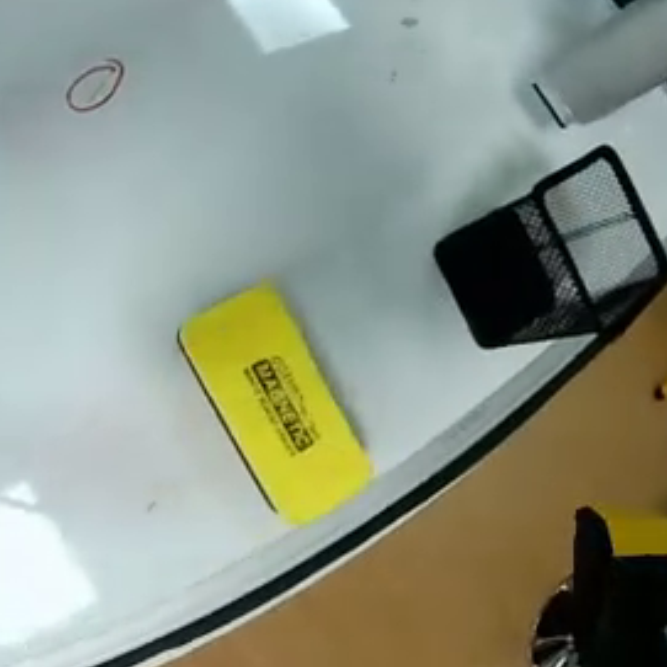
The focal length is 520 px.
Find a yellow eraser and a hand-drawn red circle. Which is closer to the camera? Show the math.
Yellow eraser: pixel (247, 350), depth ≈ 23.1 cm
Hand-drawn red circle: pixel (99, 82), depth ≈ 26.3 cm
Compare the depths: 23.1 < 26.3
Closer: yellow eraser
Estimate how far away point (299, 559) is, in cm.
24.4
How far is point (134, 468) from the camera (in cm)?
23.3
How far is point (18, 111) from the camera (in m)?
0.25
